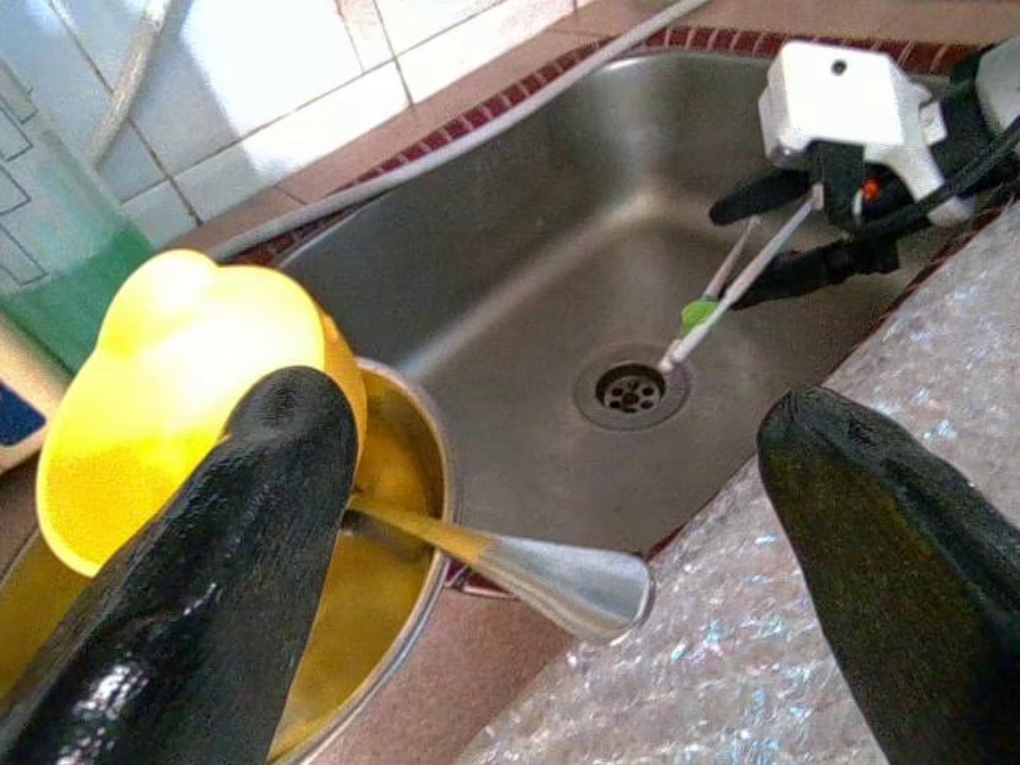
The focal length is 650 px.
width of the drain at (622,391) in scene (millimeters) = 83
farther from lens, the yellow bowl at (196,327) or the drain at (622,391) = drain
